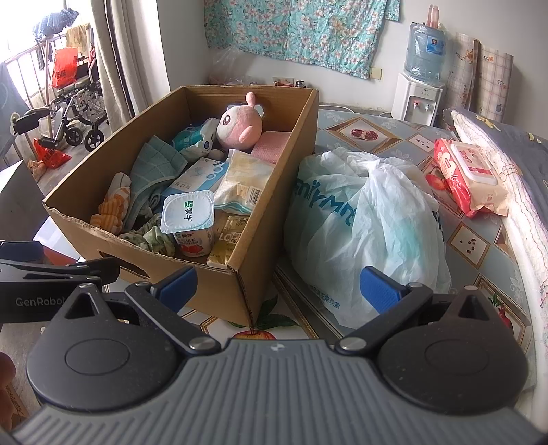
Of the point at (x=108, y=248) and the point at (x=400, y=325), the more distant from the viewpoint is the point at (x=108, y=248).
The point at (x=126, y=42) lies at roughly 1151 millimeters from the camera.
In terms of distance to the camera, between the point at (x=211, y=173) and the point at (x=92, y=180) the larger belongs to the point at (x=211, y=173).
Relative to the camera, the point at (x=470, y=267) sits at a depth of 283 millimeters.
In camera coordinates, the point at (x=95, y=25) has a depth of 952 millimeters.
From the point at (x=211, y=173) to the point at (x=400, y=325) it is 369 millimeters.
